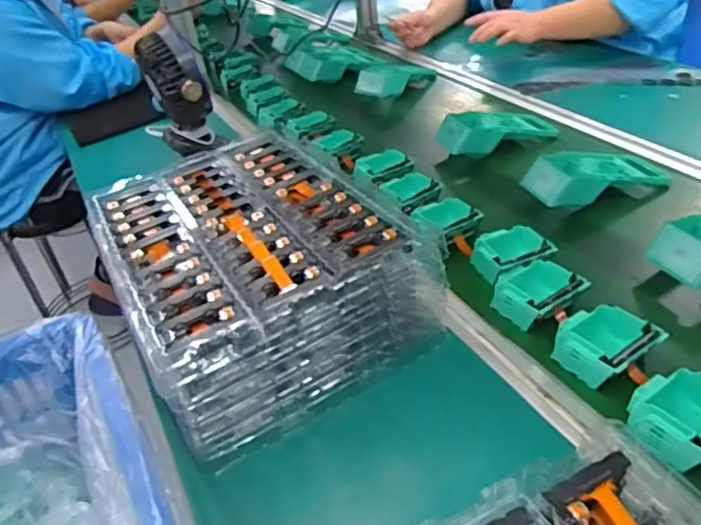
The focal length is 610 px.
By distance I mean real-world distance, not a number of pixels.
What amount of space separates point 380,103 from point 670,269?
0.695m

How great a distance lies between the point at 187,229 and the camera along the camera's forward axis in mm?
650

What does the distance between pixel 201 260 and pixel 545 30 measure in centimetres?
97.2

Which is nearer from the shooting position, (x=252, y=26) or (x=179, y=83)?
(x=179, y=83)

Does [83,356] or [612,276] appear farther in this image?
[612,276]

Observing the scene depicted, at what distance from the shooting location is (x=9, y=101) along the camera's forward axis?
1352 millimetres

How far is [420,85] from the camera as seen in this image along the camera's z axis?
131.6 cm

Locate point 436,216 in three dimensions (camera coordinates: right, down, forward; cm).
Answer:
(11.2, -6.0, 79.4)

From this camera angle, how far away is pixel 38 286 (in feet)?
6.009

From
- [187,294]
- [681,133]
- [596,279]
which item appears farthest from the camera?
[681,133]

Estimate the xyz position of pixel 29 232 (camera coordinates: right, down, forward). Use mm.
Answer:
(-823, -77, 1561)

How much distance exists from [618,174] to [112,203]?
0.663 metres

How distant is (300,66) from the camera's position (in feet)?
4.532

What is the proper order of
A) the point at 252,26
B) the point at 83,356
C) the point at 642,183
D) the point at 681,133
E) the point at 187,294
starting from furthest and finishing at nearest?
the point at 252,26 > the point at 681,133 > the point at 642,183 > the point at 83,356 > the point at 187,294

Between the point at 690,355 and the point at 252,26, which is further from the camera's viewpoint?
the point at 252,26

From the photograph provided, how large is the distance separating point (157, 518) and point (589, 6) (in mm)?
1227

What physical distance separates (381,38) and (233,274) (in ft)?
3.744

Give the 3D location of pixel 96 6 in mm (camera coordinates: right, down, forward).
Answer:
(-841, -850, 2019)

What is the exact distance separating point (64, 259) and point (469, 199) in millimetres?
1509

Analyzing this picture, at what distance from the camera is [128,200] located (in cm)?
74.0

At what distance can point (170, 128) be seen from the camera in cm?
102.6

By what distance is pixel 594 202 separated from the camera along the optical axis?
0.839 meters

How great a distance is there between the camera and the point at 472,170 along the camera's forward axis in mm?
990
